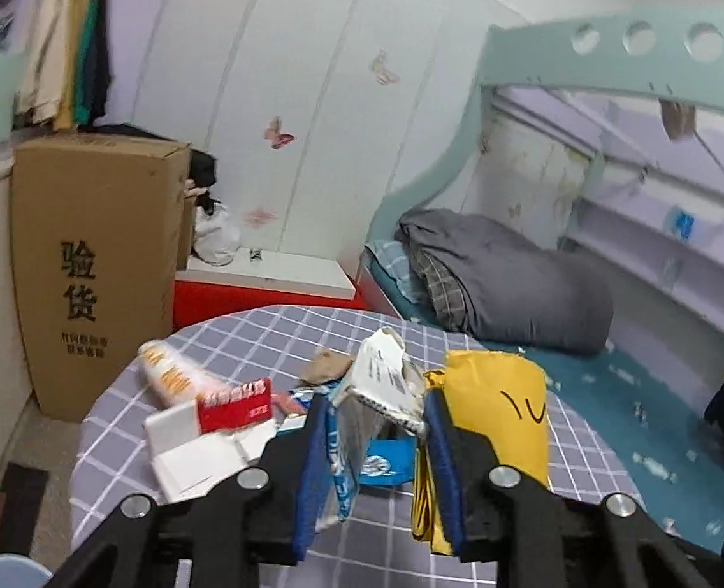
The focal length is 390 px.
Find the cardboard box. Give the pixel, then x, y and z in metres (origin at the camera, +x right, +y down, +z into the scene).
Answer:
(91, 274), at (-0.673, -0.052, 0.807)

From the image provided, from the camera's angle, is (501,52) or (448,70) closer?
(501,52)

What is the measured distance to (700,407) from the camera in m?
1.179

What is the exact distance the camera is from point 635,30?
74.4 cm

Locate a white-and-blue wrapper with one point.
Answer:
(371, 388)

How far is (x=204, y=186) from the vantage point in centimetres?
131.5

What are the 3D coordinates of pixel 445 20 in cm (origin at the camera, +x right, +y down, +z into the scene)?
(35.3, -120.5, 139.0)

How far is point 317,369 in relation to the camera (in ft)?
1.211

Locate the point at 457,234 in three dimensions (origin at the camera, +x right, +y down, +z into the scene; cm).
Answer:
(37.7, -23.9, 151.4)

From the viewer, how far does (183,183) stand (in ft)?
3.361

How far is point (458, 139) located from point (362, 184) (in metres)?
0.487

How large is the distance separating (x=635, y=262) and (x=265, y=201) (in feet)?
5.759

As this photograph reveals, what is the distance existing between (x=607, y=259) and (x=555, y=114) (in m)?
0.801

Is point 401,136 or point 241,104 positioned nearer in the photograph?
point 241,104

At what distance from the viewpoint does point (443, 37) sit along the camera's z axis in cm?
142.7

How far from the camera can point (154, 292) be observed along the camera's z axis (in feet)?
2.915

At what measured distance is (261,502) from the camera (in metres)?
0.070

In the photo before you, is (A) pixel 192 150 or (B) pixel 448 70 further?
(B) pixel 448 70

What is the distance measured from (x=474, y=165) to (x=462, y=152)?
0.337ft
